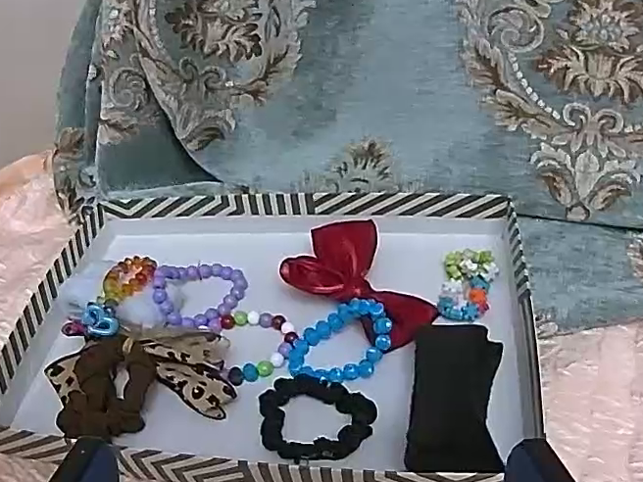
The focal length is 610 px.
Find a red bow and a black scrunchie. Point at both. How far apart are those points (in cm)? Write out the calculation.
Red bow: at (343, 246), depth ≈ 41.3 cm
Black scrunchie: at (272, 406), depth ≈ 34.6 cm
Offset across the image ≈ 10.7 cm
Depth offset = 41.3 - 34.6 = 6.7 cm
Distance = sqrt(offset across the image^2 + depth offset^2) = sqrt(10.7^2 + 6.7^2) = 12.6 cm
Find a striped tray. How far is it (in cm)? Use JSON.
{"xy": [11, 374], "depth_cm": 37.0}
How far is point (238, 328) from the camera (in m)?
0.41
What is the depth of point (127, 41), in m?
0.47
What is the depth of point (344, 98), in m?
0.46
